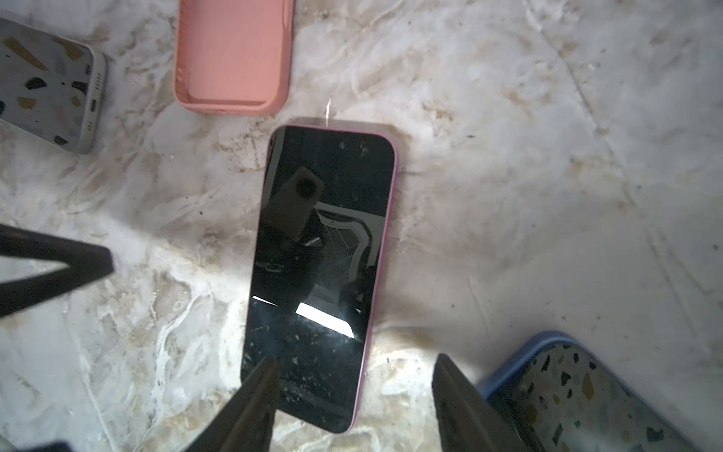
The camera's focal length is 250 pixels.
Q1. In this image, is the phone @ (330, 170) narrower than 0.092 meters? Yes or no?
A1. Yes.

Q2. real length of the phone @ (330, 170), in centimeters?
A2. 15 centimeters.

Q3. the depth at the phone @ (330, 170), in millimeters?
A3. 129 millimeters.

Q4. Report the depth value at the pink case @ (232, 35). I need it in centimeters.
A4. 15 centimeters.

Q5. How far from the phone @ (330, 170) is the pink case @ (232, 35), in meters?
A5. 0.10 meters.

